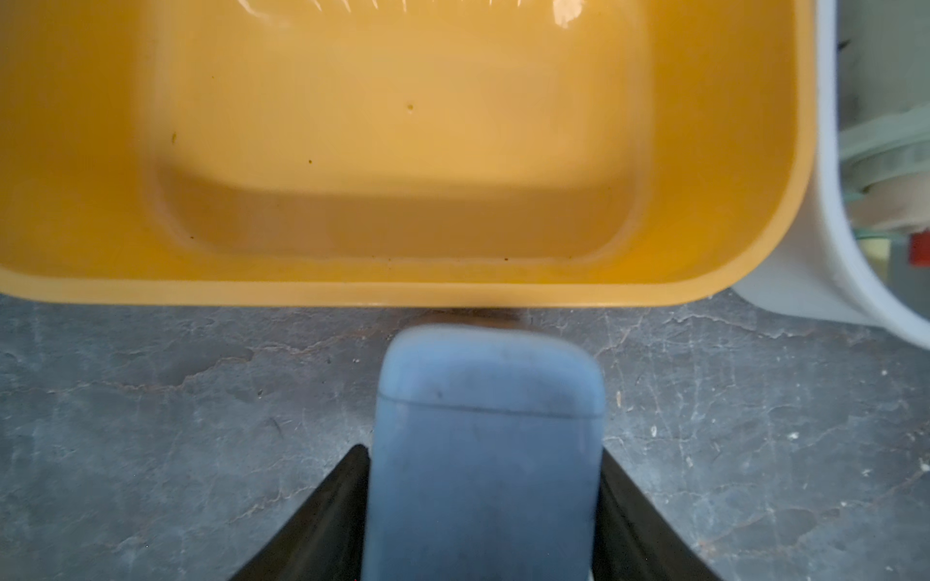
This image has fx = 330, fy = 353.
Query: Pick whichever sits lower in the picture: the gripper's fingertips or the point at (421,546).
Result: the point at (421,546)
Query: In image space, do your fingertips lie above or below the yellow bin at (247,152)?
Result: below
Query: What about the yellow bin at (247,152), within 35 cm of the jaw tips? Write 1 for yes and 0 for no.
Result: 1
